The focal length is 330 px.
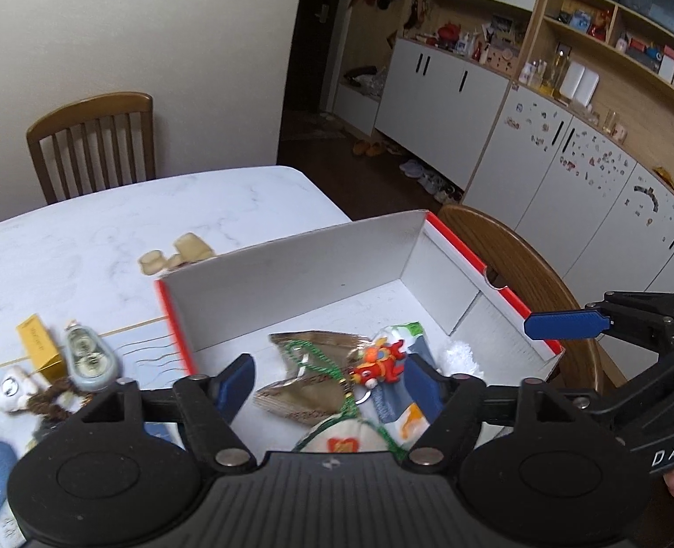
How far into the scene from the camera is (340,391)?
10.36 inches

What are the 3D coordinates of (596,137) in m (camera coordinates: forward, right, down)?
(1.141, 1.271, -0.674)

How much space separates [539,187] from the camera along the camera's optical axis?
151.2 cm

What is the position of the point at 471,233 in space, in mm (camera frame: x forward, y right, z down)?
(572, 247, -75)

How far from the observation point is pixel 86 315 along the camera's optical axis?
292mm

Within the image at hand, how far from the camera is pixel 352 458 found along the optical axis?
61 mm

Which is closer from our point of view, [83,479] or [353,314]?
[83,479]

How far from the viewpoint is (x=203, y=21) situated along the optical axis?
795 millimetres

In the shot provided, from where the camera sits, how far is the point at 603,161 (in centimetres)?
114.7

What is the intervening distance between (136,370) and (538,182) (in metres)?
1.891

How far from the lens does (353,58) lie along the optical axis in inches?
100.93

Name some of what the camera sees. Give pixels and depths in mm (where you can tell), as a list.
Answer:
- crumpled gold foil bag [307,375]: 258 mm
- grey oval tape dispenser [89,358]: 243 mm
- yellow box [40,344]
- small plush [20,388]

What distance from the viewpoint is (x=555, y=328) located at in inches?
7.32

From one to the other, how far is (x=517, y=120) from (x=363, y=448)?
189.6 centimetres

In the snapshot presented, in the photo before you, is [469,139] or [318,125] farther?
[318,125]

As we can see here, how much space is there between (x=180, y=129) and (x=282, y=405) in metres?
1.148

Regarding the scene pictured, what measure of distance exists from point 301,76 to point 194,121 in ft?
6.643

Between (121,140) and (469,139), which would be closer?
(121,140)
